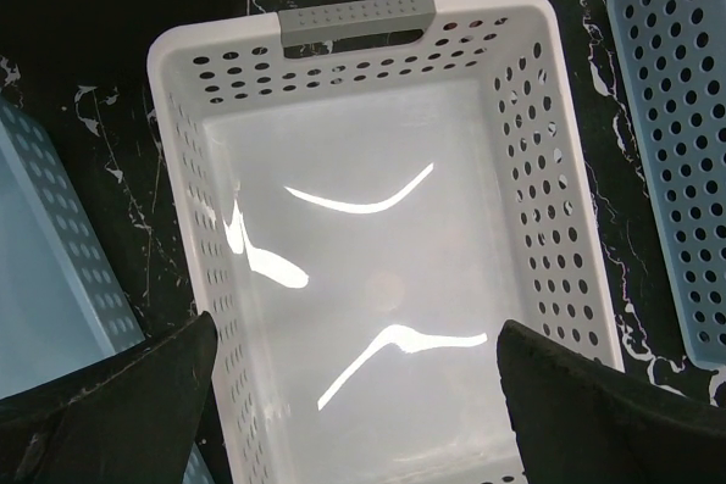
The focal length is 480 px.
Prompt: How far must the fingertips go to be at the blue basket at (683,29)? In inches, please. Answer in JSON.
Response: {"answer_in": 12}

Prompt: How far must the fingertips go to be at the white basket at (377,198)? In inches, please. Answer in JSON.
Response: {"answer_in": 7}

